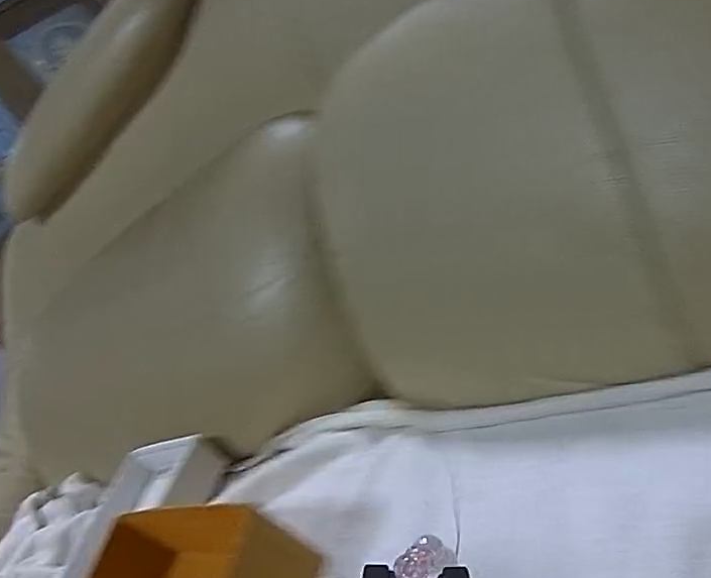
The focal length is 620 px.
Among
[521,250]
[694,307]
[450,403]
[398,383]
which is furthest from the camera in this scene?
[398,383]

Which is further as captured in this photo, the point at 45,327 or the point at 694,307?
the point at 45,327

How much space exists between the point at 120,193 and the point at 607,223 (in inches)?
24.62

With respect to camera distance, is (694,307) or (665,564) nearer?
(665,564)

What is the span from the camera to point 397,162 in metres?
0.396

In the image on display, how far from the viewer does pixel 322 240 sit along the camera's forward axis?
487 mm

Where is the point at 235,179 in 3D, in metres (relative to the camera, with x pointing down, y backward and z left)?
(-0.103, -0.558, 0.110)

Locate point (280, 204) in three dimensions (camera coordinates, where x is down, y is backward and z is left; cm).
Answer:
(-7.1, -51.0, 6.2)

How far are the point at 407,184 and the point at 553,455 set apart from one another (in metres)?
0.189

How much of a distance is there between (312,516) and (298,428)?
105 millimetres

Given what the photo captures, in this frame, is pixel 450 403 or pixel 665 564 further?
pixel 450 403

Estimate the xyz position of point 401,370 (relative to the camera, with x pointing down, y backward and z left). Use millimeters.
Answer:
(57, -427, -32)

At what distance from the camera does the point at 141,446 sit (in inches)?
24.68

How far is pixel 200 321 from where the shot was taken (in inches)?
21.66

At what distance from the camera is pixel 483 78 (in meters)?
0.337

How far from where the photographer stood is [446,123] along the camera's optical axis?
360 millimetres

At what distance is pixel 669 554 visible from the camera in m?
0.213

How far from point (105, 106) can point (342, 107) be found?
0.380 m

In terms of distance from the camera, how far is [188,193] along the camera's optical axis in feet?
2.037

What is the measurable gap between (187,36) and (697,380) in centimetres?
59.4

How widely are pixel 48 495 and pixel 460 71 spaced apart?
0.871 metres

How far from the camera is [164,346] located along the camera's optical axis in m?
0.584

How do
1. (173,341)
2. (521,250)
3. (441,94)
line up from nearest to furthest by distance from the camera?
(521,250)
(441,94)
(173,341)
